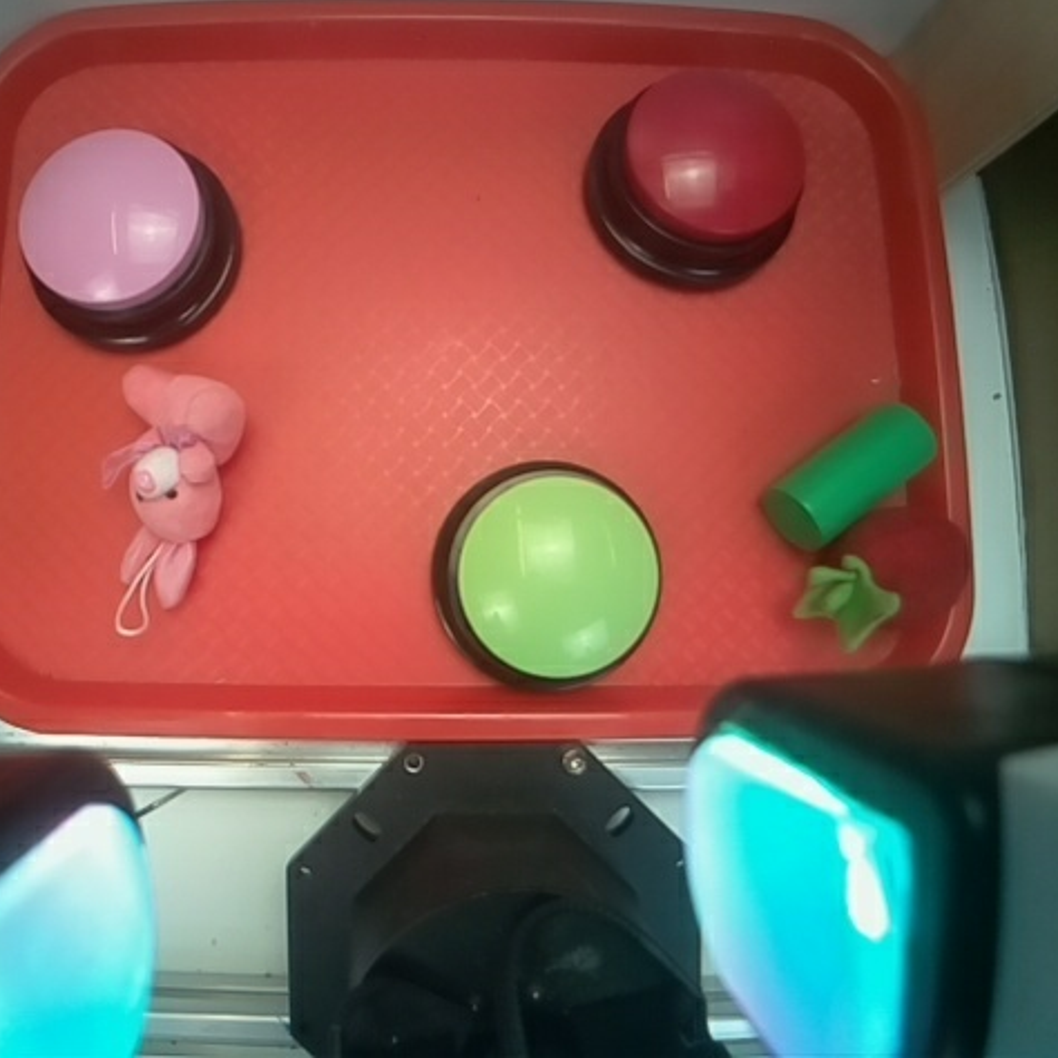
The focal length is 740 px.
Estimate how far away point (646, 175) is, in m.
0.268
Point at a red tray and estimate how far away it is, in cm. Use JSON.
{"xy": [422, 300], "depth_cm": 29.8}
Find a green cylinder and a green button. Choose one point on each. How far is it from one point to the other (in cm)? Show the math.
Green cylinder: pixel (849, 476), depth ≈ 27.0 cm
Green button: pixel (547, 572), depth ≈ 25.9 cm
Gap across the image ≈ 12.0 cm
Depth gap = 27.0 − 25.9 = 1.1 cm
Total distance = √(gap across the image² + depth gap²) = √(12.0² + 1.1²) = 12.1 cm
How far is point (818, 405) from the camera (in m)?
0.295
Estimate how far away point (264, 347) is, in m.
0.297
